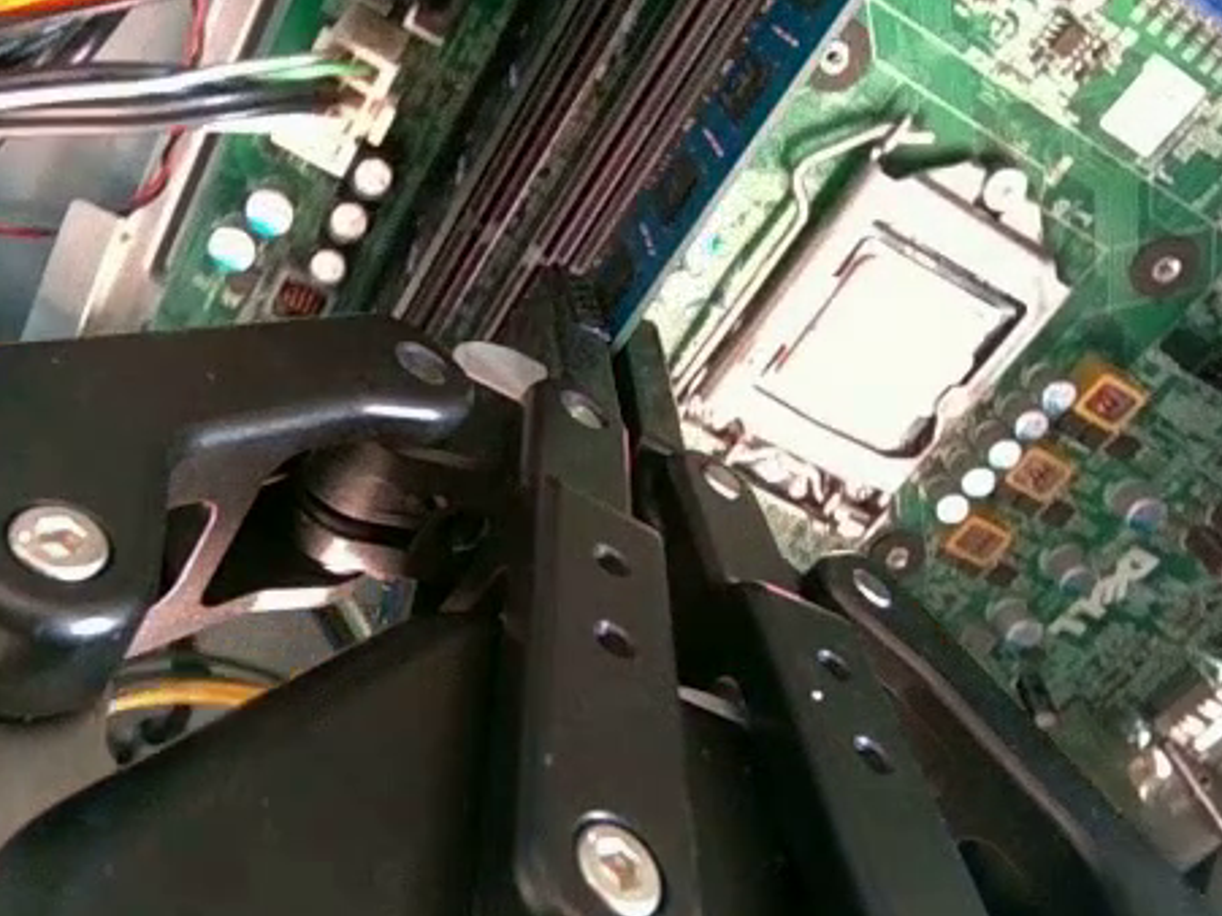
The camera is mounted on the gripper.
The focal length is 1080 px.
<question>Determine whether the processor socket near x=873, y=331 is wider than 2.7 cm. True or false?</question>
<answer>true</answer>
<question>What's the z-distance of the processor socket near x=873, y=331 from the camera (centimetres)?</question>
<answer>~19.1 cm</answer>
